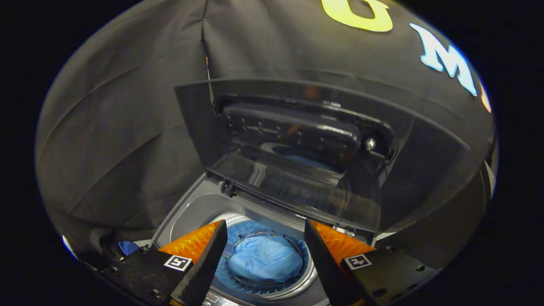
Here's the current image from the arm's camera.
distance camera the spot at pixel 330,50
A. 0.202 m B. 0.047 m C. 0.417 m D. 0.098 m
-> C. 0.417 m
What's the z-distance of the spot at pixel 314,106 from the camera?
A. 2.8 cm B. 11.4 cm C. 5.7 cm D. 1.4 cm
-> B. 11.4 cm
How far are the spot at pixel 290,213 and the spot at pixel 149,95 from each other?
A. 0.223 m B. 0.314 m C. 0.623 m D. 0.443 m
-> C. 0.623 m
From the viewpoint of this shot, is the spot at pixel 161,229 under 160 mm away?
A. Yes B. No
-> B. No
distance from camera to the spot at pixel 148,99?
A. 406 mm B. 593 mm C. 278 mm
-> A. 406 mm
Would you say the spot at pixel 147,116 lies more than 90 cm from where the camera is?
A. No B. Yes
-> A. No
